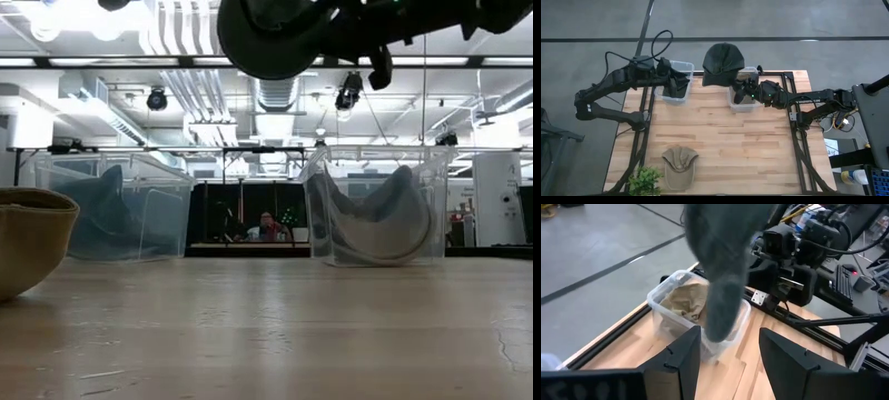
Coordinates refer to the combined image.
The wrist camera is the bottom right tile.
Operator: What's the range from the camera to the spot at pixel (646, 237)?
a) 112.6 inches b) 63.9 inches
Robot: a) 112.6 inches
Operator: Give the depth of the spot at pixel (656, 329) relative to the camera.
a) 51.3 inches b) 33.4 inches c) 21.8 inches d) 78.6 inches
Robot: c) 21.8 inches
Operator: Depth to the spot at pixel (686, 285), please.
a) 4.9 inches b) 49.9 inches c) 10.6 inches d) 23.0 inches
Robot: d) 23.0 inches
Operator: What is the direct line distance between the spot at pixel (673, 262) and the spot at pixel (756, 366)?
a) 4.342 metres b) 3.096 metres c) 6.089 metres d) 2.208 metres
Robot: d) 2.208 metres
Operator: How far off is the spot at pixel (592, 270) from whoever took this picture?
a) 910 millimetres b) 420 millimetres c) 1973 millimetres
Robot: c) 1973 millimetres
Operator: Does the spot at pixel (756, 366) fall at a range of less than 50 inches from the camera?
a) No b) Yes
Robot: b) Yes
